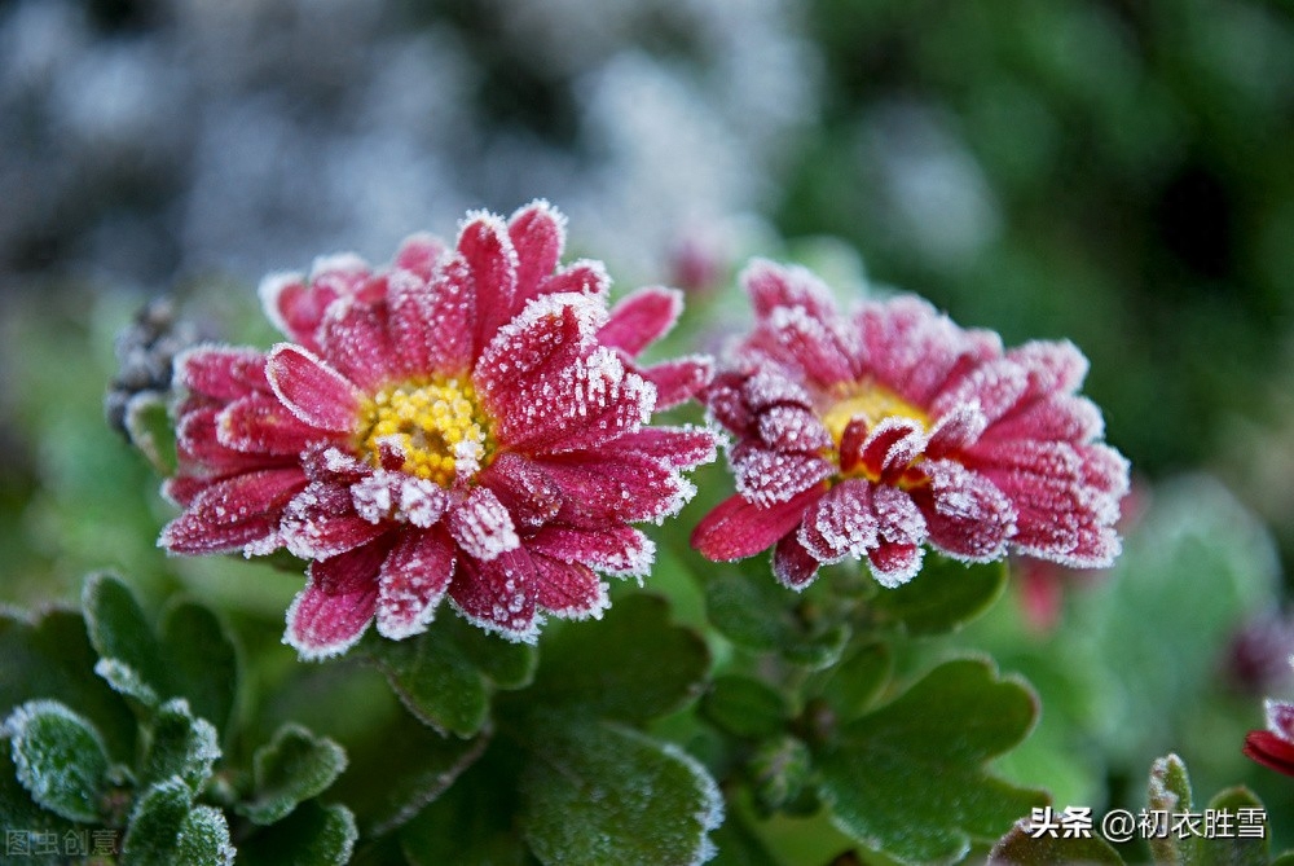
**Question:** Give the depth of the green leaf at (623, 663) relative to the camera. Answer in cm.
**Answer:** About 17.4 cm from the camera.

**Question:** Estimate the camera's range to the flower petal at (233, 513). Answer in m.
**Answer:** I'd estimate 0.153 m.

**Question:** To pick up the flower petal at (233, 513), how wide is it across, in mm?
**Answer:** Around 6 mm across.

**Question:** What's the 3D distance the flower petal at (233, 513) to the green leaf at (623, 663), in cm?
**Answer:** I'd say 4.2 cm.

